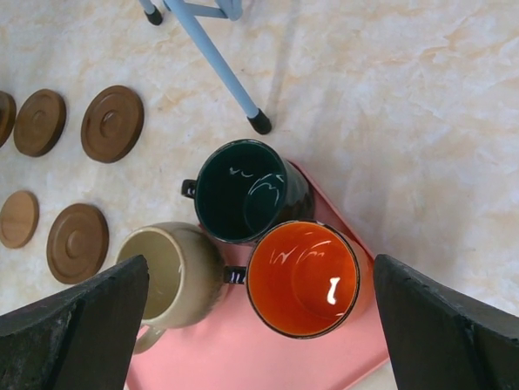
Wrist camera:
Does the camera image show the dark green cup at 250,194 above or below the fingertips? above
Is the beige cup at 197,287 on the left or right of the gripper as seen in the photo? left
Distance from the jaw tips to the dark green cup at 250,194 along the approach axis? 7.4 inches
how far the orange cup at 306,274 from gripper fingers 8.4 inches
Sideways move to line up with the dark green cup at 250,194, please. left by 0.6 inches
